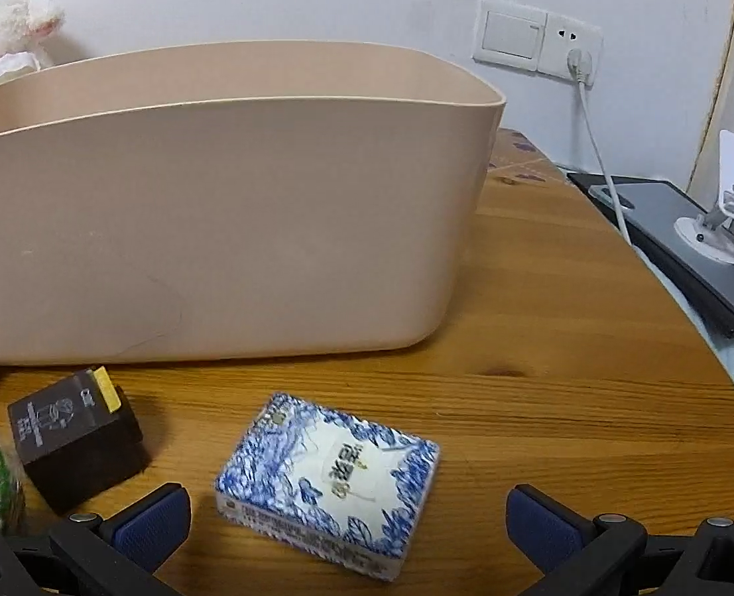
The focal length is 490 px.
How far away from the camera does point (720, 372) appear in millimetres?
252

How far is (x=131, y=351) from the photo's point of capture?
19.9cm

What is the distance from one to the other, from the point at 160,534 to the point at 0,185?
0.432 ft

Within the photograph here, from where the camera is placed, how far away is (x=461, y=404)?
0.214 metres

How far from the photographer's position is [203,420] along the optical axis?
7.61 inches

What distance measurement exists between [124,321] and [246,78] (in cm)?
21.1

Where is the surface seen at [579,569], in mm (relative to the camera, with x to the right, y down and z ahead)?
(36, 43, 67)

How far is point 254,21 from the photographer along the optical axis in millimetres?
541

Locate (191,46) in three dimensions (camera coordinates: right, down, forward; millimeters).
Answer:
(-119, -182, 301)

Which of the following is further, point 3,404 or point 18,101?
point 18,101

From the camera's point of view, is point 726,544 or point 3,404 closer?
point 726,544

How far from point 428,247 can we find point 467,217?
21 millimetres

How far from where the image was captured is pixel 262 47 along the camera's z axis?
1.017 feet

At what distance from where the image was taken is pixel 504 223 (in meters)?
0.375

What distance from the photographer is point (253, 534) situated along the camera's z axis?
0.154 meters

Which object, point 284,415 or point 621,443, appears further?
point 621,443

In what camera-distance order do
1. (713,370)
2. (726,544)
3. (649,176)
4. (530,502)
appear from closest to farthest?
1. (726,544)
2. (530,502)
3. (713,370)
4. (649,176)

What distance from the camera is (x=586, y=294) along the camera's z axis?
11.96 inches

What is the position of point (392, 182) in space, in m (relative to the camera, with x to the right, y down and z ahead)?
(0.009, -0.040, 0.169)

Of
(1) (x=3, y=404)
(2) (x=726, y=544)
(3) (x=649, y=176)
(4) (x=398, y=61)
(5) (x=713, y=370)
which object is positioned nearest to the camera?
(2) (x=726, y=544)

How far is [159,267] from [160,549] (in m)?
0.107

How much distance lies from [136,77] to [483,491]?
1.106 feet

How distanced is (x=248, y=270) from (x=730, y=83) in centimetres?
80.3
